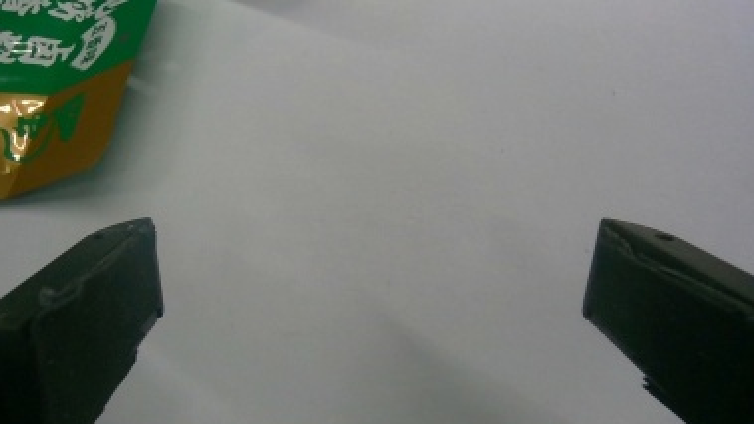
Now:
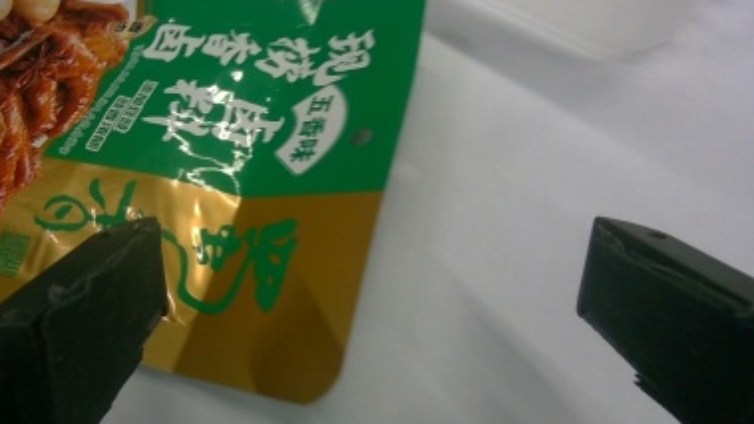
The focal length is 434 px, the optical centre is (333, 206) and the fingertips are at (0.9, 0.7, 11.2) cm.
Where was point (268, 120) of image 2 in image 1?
[63, 47]
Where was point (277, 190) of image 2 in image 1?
[71, 82]
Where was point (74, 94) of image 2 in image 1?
out of view
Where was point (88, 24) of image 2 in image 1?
out of view
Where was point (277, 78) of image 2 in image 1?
[68, 20]
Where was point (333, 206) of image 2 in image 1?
[106, 77]
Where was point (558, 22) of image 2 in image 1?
out of view
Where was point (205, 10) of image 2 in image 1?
out of view
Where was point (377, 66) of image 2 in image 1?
out of view
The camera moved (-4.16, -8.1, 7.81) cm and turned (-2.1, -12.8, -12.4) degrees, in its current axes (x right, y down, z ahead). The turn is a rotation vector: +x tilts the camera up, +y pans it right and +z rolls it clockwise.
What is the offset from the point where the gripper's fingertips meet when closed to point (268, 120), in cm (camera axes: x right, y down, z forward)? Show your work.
Match in image 1: (63, 47)
Lens distortion: small
Without the rotation = (63, 47) rotated by (2.1, 12.8, 12.4) degrees = (216, 4)
Parallax in y = 4 - 120 = -116 px
Pixels from centre = 4 - 206 = -202 px
Depth = (focal length * move down - pixels from centre * move ahead) / parallax = (434 * (-8.1) - (-202) * 7.81) / (-116) = (-3515.4 - (-1577.62)) / (-116) = -1937.78 / (-116) = 16.7 cm
Right of the camera = (x - centre x) * depth / focal length = (268 - 333) * 16.7 / 434 = -2.5 cm
Down from the camera = (y - centre y) * depth / focal length = (120 - 206) * 16.7 / 434 = -3.3 cm
From the fingertips = (right, down, depth) - fingertips = (-2.5, -3.3, 16.7) - (0.9, 0.7, 11.2) = (-3.4, -4.0, 5.5) cm
Would the fingertips close on that exact spot? no
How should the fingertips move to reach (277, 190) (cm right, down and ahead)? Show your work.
Match in image 1: (71, 82)
Lens distortion: small
Without the rotation = (71, 82) rotated by (2.1, 12.8, 12.4) degrees = (217, 38)
Parallax in y = 38 - 190 = -152 px
Pixels from centre = 38 - 206 = -168 px
Depth = (focal length * move down - pixels from centre * move ahead) / parallax = (434 * (-8.1) - (-168) * 7.81) / (-152) = (-3515.4 - (-1312.08)) / (-152) = -2203.32 / (-152) = 14.5 cm
Right of the camera = (x - centre x) * depth / focal length = (277 - 333) * 14.5 / 434 = -1.9 cm
Down from the camera = (y - centre y) * depth / focal length = (190 - 206) * 14.5 / 434 = -0.5 cm
From the fingertips = (right, down, depth) - fingertips = (-1.9, -0.5, 14.5) - (0.9, 0.7, 11.2) = (-2.8, -1.2, 3.3) cm
Would the fingertips close on that exact spot? no
